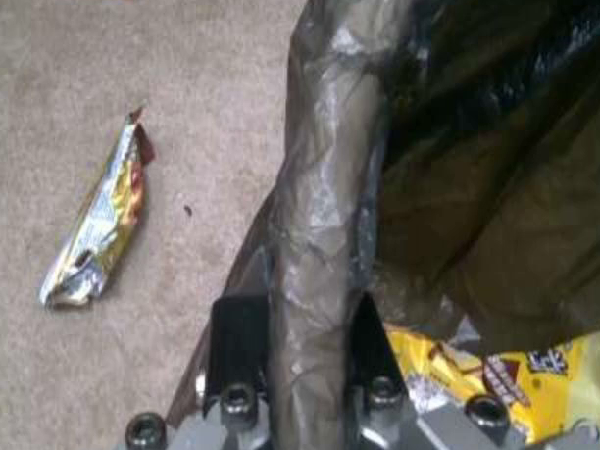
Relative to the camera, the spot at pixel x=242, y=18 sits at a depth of 30 inches.
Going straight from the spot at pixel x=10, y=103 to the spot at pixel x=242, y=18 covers 14 inches.
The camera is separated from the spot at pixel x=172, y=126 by 23 inches.
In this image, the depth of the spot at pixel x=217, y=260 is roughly 19 inches.
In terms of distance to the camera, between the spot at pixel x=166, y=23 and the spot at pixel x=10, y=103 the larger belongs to the spot at pixel x=166, y=23.
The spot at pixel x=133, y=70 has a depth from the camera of 25 inches.
